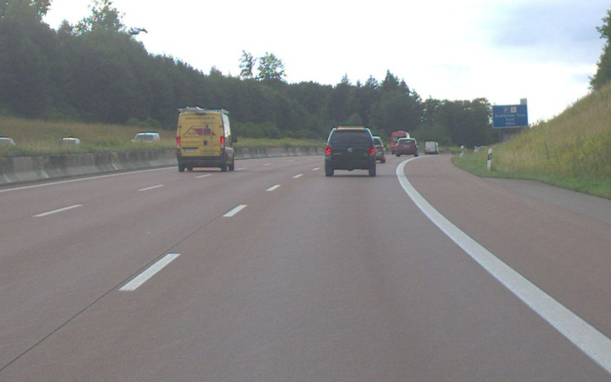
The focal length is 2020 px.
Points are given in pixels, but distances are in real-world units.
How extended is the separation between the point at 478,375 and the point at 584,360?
3.78 feet

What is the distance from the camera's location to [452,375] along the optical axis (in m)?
12.8

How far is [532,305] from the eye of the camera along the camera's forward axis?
708 inches

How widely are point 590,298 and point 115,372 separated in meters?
6.93

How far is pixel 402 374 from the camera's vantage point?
507 inches

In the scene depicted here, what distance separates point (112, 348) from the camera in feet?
46.9

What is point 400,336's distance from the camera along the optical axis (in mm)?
15170

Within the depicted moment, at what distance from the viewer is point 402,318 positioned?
16703mm

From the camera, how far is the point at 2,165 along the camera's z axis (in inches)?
2285

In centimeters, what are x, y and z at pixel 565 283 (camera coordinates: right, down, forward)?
(263, 93, 2044)

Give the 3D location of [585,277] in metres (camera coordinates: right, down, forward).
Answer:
(2.95, 0.90, 21.27)

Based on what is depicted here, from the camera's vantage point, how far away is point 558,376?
12724 millimetres

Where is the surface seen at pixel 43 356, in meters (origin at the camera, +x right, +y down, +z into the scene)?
(-1.78, 1.11, 13.70)

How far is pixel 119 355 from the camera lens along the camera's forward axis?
13831 mm

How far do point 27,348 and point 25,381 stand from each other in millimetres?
1850

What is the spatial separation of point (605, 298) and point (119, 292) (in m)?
4.53
